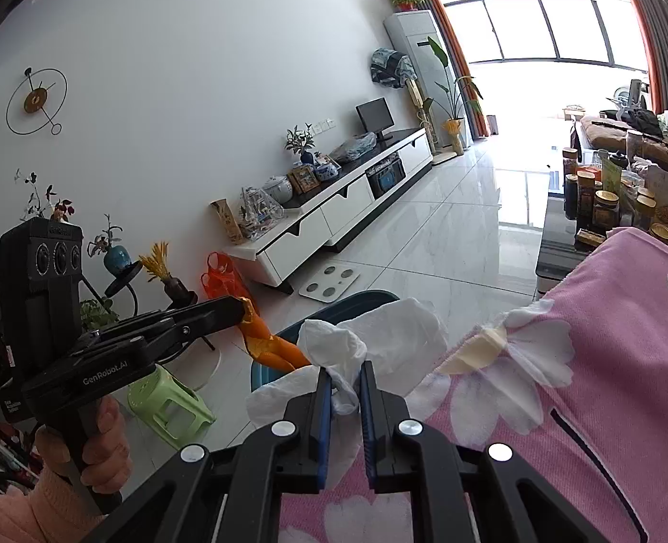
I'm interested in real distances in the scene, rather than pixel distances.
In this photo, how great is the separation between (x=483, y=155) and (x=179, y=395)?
10.141 feet

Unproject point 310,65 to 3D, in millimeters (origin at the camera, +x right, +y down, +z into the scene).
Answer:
(-197, -1618, 1872)

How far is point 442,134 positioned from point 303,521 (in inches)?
128.42

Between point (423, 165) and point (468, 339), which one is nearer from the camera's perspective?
point (468, 339)

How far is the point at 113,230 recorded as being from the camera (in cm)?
106.5

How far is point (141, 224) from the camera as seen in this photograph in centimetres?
131.0

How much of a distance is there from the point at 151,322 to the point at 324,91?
235.3 centimetres

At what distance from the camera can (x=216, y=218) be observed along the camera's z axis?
1.612 meters

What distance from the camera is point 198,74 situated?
1.349 m

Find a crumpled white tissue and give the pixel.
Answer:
(365, 343)

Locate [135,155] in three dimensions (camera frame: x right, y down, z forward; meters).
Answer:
(-1.063, -0.650, 1.226)

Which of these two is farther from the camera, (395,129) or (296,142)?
(395,129)

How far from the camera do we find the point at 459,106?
2568 millimetres

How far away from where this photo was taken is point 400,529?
107 millimetres

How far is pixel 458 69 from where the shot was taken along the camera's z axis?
2434 mm

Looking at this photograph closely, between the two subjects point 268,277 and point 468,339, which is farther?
point 268,277

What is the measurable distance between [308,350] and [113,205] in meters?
1.613

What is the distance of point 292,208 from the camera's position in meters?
1.672
